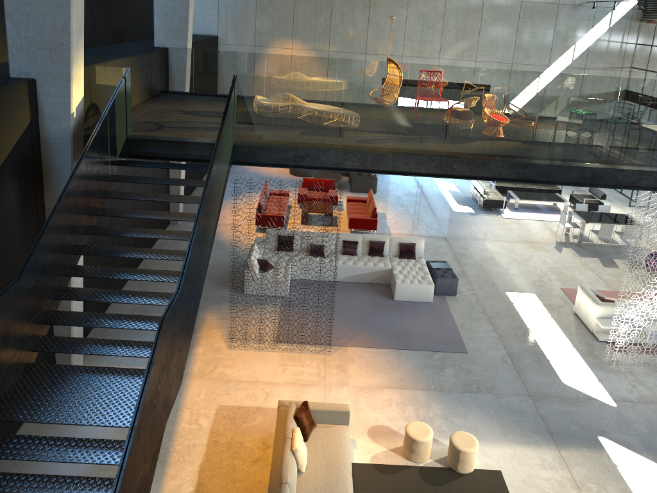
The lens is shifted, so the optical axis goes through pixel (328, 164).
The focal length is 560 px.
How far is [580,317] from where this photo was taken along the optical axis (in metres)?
12.1

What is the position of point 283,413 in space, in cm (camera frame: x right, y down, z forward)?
(-63, 347, 785)

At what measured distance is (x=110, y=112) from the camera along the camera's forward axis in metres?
8.40

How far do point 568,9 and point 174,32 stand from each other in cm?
1464

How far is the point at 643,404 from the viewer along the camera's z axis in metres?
9.50

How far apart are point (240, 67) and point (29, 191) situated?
2296 cm

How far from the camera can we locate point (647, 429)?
8919 millimetres

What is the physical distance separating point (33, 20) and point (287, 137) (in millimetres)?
9168

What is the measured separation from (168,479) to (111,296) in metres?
2.55

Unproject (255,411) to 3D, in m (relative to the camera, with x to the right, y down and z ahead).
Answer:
(-1.14, 3.83, 8.71)

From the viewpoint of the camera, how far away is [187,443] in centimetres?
798

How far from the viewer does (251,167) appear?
2184 centimetres

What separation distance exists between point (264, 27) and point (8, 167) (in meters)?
14.8

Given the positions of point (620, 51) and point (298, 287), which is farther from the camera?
point (620, 51)

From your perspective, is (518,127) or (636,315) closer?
(636,315)

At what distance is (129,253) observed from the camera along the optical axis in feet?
24.9

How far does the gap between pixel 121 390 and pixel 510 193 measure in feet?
52.0

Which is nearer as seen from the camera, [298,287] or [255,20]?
[298,287]

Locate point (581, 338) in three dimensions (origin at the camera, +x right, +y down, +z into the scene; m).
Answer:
(5.12, 3.52, 11.38)

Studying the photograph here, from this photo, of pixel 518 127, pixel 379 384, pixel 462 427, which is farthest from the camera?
pixel 518 127

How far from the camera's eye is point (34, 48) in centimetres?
777

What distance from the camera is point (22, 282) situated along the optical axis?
6.12 m

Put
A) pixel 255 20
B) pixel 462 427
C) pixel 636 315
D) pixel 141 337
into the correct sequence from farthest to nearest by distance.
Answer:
pixel 255 20, pixel 636 315, pixel 141 337, pixel 462 427
